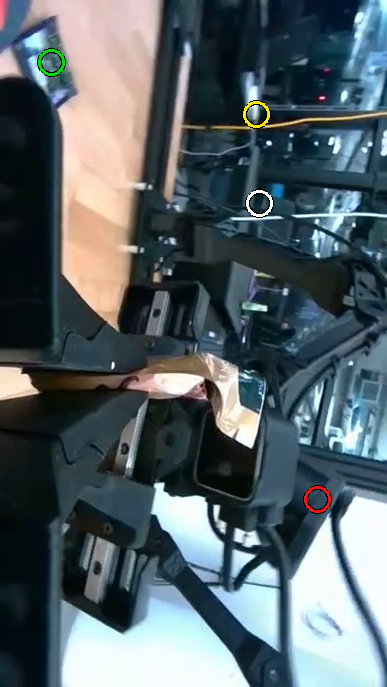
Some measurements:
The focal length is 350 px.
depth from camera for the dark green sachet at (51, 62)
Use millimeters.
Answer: approx. 351 millimeters
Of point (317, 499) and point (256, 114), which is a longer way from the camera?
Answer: point (256, 114)
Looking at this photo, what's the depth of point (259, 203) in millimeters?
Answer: approx. 1041 millimeters
